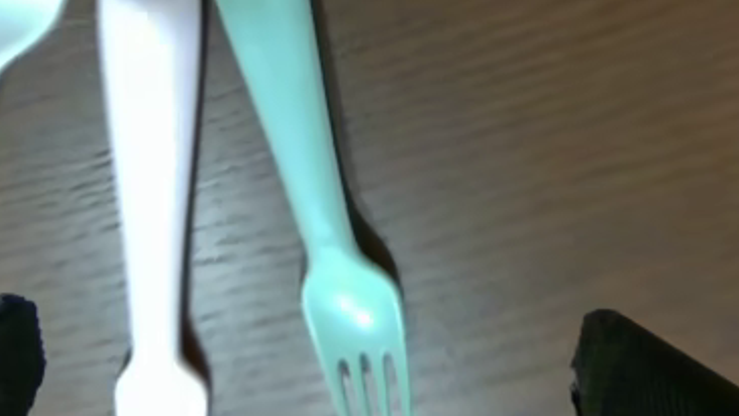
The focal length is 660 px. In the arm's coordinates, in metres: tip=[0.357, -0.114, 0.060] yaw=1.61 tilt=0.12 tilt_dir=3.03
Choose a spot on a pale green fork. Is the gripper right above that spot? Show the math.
Pale green fork: at (287, 97)
Going straight down, the gripper lands at: (299, 179)
Gap right in the picture ≈ -0.003 m
Gap up in the picture ≈ 0.020 m
Picture right, in the arm's axes = (cos(yaw), sin(yaw)) = (cos(1.61), sin(1.61)) = (-0.039, 0.999)
Picture up, in the arm's axes = (-sin(yaw), cos(yaw)) = (-0.999, -0.039)
Move = gap right * picture right + gap up * picture up = -0.003 * (-0.039, 0.999) + 0.020 * (-0.999, -0.039) = (-0.020, -0.004) m
Goal = tip + move = (0.357, -0.114) + (-0.020, -0.004) = (0.337, -0.118) m
Length of the move = sqrt((-0.020)^2 + (-0.004)^2) = 0.02040 m
Lined up (within 0.02 m)? 0.02040 >= 0.02, so no
